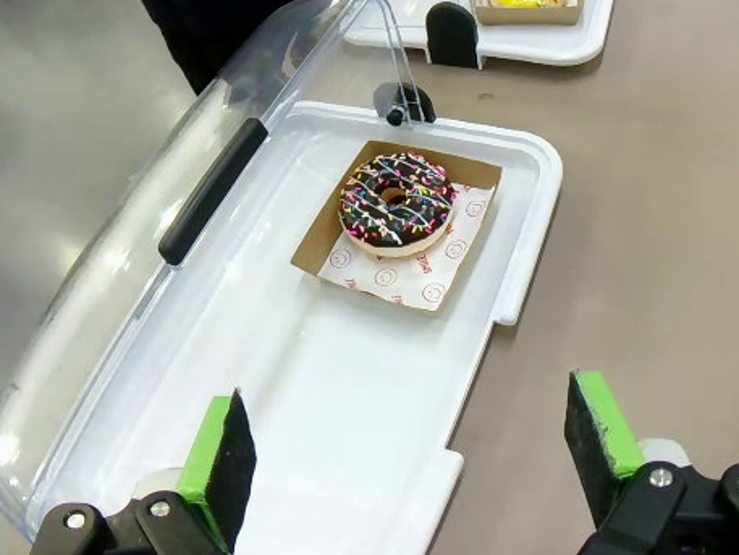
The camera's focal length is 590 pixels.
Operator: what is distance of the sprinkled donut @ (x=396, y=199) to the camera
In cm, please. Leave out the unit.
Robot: 46.9
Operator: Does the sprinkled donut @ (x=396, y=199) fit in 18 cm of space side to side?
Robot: yes
